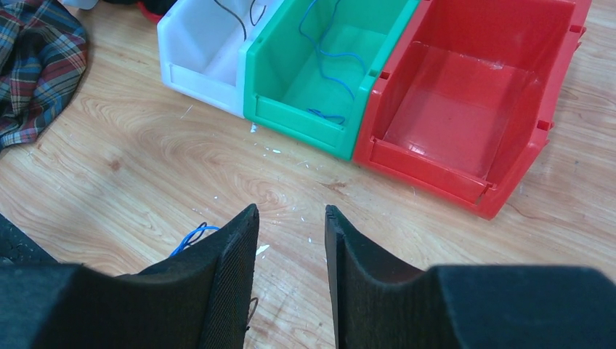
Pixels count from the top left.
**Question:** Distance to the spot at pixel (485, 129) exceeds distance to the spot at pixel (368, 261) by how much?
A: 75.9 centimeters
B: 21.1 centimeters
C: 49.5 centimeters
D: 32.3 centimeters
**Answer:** B

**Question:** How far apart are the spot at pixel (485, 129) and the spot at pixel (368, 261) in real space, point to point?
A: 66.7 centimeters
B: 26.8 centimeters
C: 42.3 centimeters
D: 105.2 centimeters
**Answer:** B

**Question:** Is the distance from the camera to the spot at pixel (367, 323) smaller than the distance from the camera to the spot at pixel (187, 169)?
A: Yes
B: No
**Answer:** A

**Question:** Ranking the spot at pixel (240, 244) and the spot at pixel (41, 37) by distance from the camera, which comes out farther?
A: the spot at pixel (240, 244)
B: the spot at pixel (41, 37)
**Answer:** B

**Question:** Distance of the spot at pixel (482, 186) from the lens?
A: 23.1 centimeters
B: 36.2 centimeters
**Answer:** A

